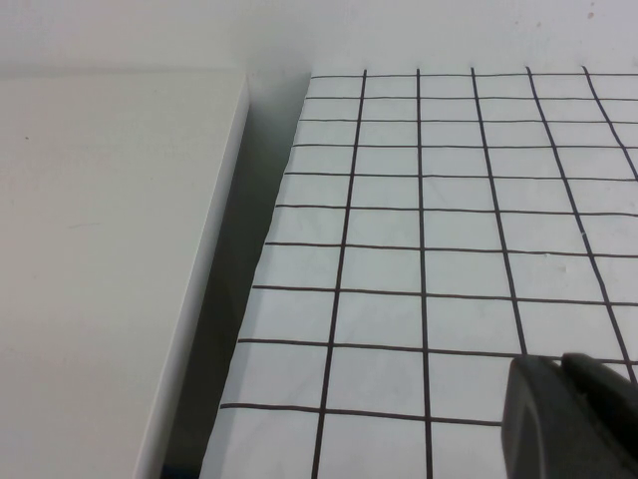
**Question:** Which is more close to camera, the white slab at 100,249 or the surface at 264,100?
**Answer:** the white slab at 100,249

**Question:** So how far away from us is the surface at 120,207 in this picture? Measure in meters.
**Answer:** roughly 0.426 m

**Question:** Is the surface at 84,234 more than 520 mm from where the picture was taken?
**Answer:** no

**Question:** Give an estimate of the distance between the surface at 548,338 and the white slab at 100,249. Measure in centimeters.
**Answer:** roughly 27.6 cm

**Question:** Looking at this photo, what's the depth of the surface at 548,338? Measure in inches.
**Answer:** roughly 12.2 in

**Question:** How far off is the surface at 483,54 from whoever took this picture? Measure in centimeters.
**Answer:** roughly 54.5 cm

